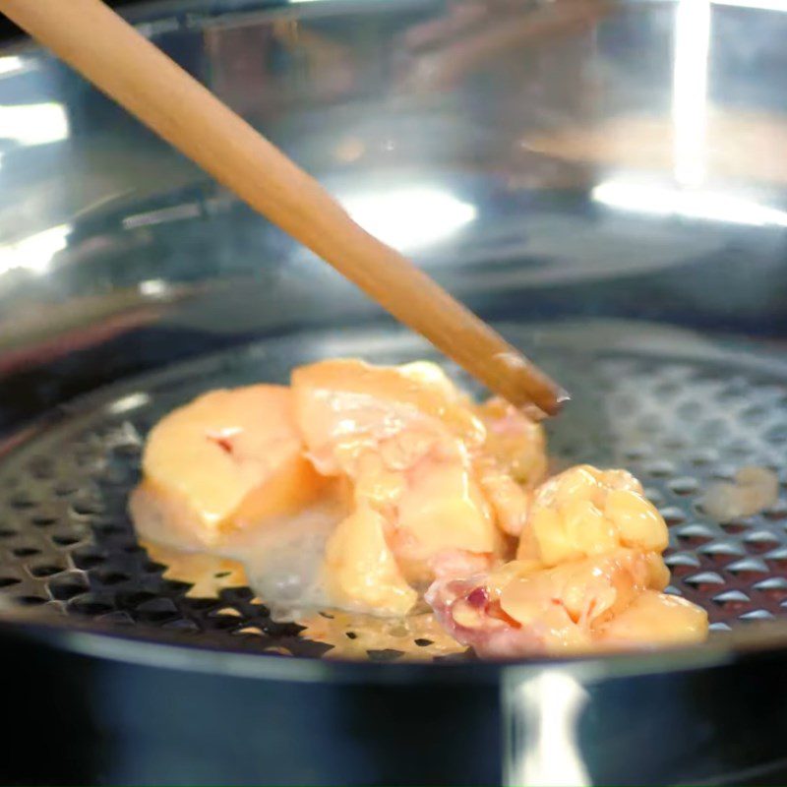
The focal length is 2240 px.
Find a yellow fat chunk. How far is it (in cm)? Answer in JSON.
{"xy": [223, 467], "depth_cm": 48.9}
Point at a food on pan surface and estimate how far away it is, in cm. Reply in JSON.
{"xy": [413, 513], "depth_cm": 46.4}
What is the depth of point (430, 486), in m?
0.468
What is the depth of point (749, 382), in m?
0.533
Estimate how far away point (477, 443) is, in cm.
48.7
